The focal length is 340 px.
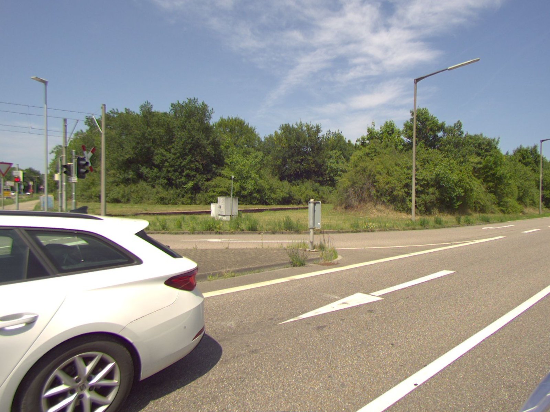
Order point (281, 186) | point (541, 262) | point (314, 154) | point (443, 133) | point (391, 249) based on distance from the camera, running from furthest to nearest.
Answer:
point (314, 154), point (281, 186), point (443, 133), point (391, 249), point (541, 262)

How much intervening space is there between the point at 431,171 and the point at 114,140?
122 ft

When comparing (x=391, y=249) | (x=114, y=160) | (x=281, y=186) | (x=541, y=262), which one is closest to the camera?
(x=541, y=262)

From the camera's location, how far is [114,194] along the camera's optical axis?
3998 cm

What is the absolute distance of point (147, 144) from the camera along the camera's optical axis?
42878 mm

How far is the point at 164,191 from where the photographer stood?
41.1 m

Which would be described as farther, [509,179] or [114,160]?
[114,160]

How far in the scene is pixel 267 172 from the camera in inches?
2228

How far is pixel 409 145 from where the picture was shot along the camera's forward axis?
35.4 metres

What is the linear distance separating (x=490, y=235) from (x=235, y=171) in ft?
111

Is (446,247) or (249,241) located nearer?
(446,247)

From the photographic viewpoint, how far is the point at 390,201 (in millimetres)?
27185

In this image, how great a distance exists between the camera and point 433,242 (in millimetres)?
12556

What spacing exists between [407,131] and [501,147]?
14926 millimetres

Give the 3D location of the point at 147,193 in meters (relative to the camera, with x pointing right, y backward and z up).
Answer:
(-15.27, -41.49, 1.50)

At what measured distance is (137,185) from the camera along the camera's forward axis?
4191 centimetres

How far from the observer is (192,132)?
41.9m

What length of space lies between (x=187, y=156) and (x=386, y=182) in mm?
24403

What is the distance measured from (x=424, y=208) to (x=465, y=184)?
5673 mm

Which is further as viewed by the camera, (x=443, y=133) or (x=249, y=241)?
(x=443, y=133)

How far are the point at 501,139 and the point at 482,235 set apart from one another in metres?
31.4

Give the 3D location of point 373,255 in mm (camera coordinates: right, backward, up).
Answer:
(2744, -9379, -1335)

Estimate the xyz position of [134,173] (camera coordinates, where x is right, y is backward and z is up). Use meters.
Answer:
(-17.20, -42.58, 3.80)
